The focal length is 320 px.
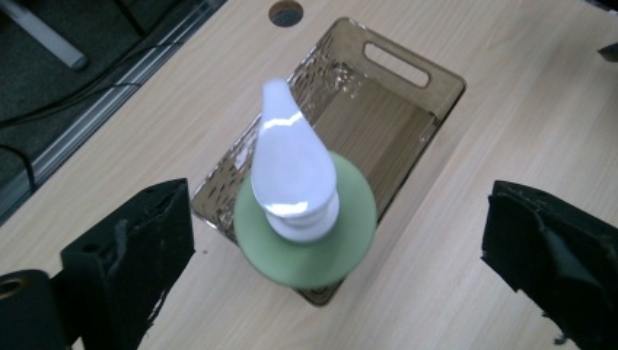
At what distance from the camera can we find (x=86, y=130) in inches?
43.12

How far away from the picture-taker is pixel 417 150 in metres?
0.368

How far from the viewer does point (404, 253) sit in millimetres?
344

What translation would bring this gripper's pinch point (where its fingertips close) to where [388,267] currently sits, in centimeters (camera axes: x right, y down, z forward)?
(7.6, 9.2, 22.6)

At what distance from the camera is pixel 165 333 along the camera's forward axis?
329mm

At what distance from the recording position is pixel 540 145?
14.73 inches

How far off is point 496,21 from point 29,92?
1.471m

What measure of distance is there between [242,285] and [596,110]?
47.1 centimetres

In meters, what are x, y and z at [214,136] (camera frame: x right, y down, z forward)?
(-0.117, -0.048, 0.393)

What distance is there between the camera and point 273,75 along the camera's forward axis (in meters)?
0.415

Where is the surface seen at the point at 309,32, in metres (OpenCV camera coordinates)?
(0.001, -0.195, 0.433)

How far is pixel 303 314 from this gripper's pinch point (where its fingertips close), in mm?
256

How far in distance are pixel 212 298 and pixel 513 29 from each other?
510 millimetres

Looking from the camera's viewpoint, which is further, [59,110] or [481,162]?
[59,110]

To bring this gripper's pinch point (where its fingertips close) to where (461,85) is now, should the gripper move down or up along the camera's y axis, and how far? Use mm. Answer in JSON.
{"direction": "up", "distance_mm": 99}

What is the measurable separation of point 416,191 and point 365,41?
180mm

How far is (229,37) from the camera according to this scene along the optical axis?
43.5 cm

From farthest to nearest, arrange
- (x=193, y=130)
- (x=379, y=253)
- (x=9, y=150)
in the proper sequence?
(x=9, y=150)
(x=193, y=130)
(x=379, y=253)

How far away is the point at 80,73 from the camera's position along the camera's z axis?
1167mm

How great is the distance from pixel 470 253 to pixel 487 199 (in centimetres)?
6.6

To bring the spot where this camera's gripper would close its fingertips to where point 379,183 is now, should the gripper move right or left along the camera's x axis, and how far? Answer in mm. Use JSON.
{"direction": "right", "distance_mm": 72}

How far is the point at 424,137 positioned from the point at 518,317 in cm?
21.1

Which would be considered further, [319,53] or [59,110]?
[59,110]

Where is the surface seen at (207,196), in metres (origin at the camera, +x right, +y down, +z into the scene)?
(-0.100, 0.020, 0.312)

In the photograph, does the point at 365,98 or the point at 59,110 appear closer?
the point at 365,98

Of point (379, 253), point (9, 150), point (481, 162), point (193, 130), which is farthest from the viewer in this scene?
point (9, 150)

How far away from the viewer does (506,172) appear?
1.199 ft
